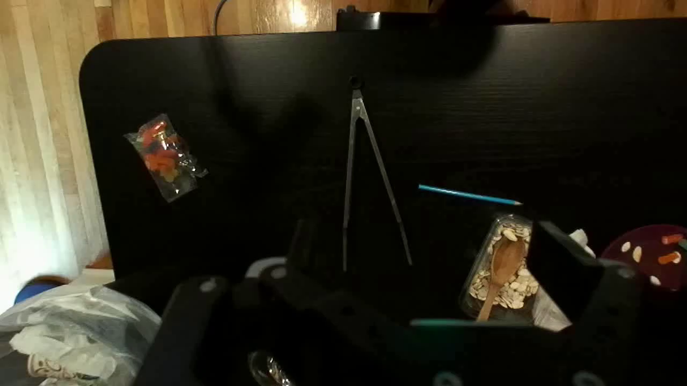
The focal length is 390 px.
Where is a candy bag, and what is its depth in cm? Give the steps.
Pixel: (163, 155)
Edge pixels: (146, 122), (190, 191)
Apparent size = √((190 − 146)² + (191 − 122)²) = 82 px
Physical size ≈ 14.0 cm
Distance from the camera = focal length × physical size ÷ apparent size = 390 × 14.0 ÷ 82 = 66.6 cm
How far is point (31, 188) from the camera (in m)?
1.586
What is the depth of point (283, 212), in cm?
69.6
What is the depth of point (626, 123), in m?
0.595
